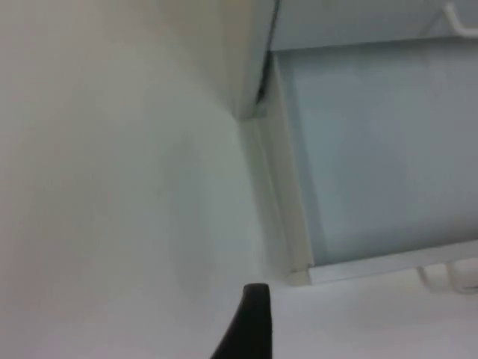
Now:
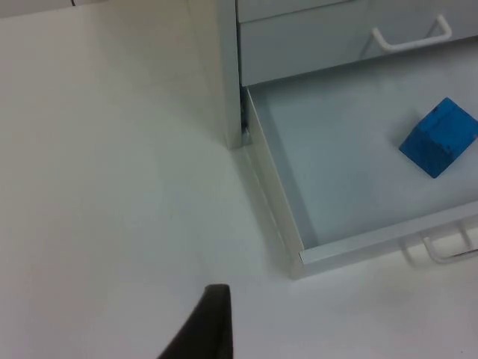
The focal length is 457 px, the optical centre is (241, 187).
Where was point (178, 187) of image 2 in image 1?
[171, 156]
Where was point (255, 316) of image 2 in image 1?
hidden
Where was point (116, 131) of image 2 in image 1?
[106, 74]
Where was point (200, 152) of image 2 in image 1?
[203, 116]
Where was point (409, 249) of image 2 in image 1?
[427, 267]
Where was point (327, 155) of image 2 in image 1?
[351, 145]
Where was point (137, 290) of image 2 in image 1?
[109, 274]
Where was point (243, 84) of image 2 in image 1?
[272, 49]
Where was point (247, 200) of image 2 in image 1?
[251, 184]
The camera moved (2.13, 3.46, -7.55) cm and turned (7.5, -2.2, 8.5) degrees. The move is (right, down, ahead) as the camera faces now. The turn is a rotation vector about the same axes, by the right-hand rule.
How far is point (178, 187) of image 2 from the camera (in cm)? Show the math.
In image 1: (171, 156)
Lens distortion: small
With the camera's turn undone = (171, 156) rotated by (-7.5, 2.2, -8.5) degrees = (189, 225)
Parallax in y = 225 - 187 = 38 px
Pixels from centre = 225 - 187 = 38 px
Depth = (focal length · move down - pixels from centre · move ahead) / parallax = (457 · 3.46 - 38 · (-7.55)) / 38 = (1581.22 - (-286.9)) / 38 = 1868.12 / 38 = 49.2 cm
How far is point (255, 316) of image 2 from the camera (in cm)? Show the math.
In image 1: hidden, so can't triangulate
Estimated depth ≈ 42.7 cm
